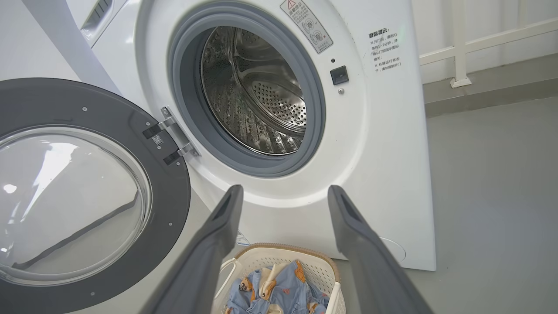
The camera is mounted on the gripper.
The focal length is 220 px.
Query: Can you estimate how far the spot at (475, 162) is from the spot at (287, 266)? Report lengths in inches.
Result: Approx. 24.9 inches.
Query: What's the depth to the spot at (429, 23)? Report lengths in inches.
Result: Approx. 32.4 inches.
Query: Say the depth of the spot at (326, 79). Report lengths in inches.
Result: Approx. 11.9 inches.
Query: Is the separation between the spot at (287, 266) and the camera under 30 inches?
Result: Yep.
Query: By how much does the camera's distance to the spot at (433, 159) exceed its distance to the spot at (171, 130)? Report lengths in inches.
Result: Approx. 8.4 inches.
Query: Determine whether the spot at (69, 215) or the spot at (475, 162) is closer to the camera.
Result: The spot at (69, 215).
Query: Estimate the distance that separates the spot at (171, 130) and the spot at (429, 23). Report lengths in inches.
Result: Approx. 40.0 inches.
